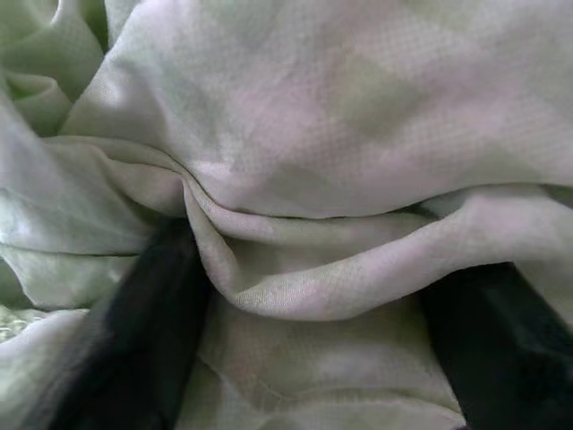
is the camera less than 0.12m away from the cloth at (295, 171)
Yes
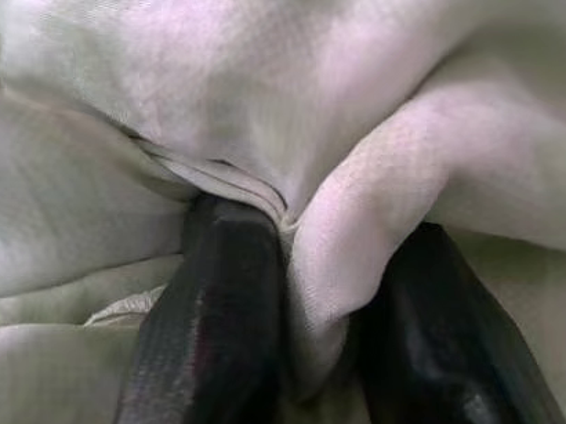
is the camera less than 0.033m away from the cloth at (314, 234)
No
